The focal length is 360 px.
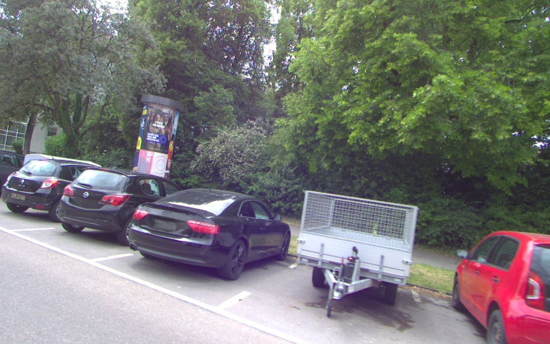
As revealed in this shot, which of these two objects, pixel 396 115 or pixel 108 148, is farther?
pixel 108 148

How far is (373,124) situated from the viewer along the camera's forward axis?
42.2 feet

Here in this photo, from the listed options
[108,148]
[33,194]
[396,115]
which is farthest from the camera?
[108,148]

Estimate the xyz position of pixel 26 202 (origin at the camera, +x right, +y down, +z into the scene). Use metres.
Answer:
(-5.74, 0.67, 8.14)

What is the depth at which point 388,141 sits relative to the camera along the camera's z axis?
40.1ft

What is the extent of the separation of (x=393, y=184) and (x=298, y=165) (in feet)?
14.5

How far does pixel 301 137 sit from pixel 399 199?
451 centimetres

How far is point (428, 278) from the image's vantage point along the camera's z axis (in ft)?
26.7

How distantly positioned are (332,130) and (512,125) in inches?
230

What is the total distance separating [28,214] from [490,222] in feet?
46.2

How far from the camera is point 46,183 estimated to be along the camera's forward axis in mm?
8204

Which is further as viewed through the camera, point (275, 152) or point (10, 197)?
point (275, 152)

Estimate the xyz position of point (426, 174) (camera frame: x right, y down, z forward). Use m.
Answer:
(5.57, 0.09, 13.67)

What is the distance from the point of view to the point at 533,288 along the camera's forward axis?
12.8 ft

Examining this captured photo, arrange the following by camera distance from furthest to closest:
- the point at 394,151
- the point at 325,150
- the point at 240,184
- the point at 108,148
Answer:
1. the point at 108,148
2. the point at 240,184
3. the point at 325,150
4. the point at 394,151

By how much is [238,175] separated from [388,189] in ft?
23.4

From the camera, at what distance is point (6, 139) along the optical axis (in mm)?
39224

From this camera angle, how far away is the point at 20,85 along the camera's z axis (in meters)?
15.4

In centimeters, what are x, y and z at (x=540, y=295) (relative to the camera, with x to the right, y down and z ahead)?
(272, 122, 382)

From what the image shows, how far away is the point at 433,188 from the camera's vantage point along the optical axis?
1411 cm

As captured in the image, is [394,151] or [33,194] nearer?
[33,194]

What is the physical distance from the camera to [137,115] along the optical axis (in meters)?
20.9

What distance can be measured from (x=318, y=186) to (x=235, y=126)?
8.16 m
